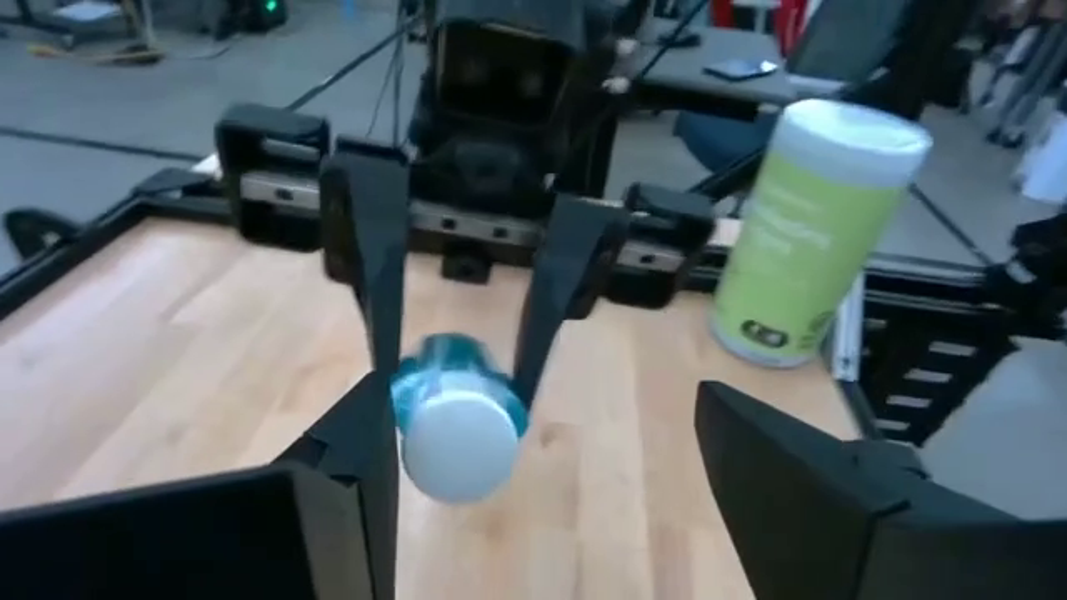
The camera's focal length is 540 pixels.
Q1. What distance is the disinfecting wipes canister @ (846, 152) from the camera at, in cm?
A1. 38.6

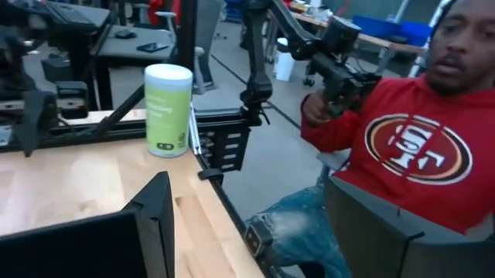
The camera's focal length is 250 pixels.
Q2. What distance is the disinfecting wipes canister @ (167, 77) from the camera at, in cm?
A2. 55.4

